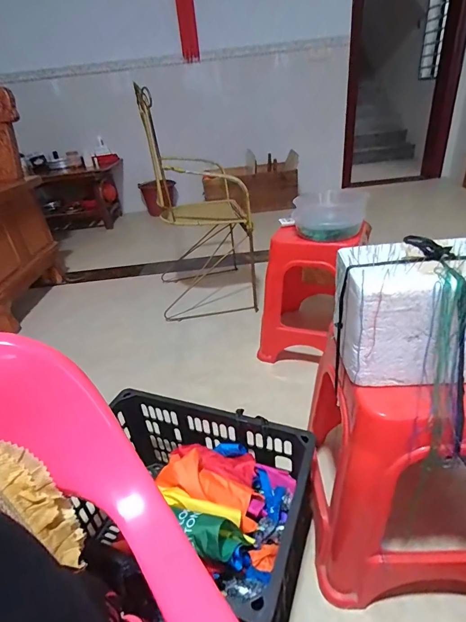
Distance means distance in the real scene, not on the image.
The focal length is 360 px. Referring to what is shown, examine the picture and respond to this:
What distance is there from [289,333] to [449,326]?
80.4 cm

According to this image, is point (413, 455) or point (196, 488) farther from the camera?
point (196, 488)

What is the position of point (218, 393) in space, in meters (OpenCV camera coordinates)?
(-0.051, 0.287, 1.252)

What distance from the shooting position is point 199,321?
1633 mm

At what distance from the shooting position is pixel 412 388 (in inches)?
22.33

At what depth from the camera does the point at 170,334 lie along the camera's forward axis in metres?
1.567

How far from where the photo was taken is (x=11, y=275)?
1452 millimetres

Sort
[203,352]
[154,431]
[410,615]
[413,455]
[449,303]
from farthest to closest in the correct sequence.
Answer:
[203,352], [154,431], [410,615], [413,455], [449,303]

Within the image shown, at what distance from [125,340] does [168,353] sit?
8.33 inches

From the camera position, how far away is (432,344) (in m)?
0.520

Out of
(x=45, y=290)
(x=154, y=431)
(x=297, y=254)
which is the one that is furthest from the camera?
(x=45, y=290)

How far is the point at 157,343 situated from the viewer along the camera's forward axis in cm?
151.3

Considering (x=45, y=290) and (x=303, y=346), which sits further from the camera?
(x=45, y=290)

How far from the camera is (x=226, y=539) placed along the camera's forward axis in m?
0.626

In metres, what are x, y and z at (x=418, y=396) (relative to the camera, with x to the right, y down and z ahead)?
(0.284, 0.131, 0.552)

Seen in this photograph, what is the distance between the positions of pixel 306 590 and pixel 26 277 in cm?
165.8

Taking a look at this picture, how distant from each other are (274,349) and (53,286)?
1.305 meters

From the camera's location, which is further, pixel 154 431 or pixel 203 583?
pixel 154 431

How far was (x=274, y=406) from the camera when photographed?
1.185 meters

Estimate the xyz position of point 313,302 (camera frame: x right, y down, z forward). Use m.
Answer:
(0.367, -0.040, 1.636)

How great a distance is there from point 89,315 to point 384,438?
1.412 metres

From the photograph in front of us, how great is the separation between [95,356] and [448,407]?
121.3 centimetres

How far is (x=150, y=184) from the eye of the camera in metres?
2.657
